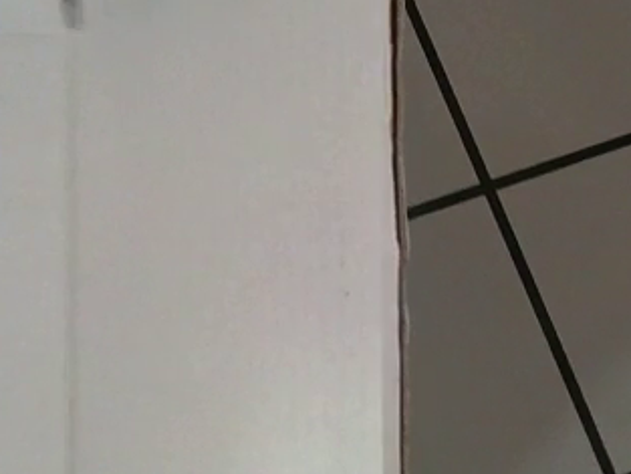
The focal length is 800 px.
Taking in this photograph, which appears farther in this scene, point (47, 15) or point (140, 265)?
point (47, 15)

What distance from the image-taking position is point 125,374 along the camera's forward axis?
0.225m

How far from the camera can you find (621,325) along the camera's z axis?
243 millimetres

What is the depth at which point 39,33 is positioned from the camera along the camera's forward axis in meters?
0.255

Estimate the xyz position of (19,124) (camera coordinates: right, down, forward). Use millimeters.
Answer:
(-88, -33, 247)

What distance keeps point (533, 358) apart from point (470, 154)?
0.223 feet

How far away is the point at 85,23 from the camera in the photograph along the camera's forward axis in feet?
0.840

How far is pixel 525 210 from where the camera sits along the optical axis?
252 mm

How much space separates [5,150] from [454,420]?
15.5 cm

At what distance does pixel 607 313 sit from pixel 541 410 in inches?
1.51

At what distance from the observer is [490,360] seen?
0.779 feet

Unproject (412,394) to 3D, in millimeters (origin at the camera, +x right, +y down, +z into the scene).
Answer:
(29, 47, 234)

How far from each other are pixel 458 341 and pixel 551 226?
0.049 meters

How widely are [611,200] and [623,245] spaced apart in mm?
15

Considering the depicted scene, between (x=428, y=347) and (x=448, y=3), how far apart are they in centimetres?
11.7

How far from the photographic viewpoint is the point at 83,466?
22.0 cm

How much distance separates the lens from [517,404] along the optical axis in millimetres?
234

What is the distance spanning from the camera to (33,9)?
10.13 inches

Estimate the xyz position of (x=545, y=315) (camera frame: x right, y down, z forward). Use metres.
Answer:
(0.072, 0.025, 0.243)
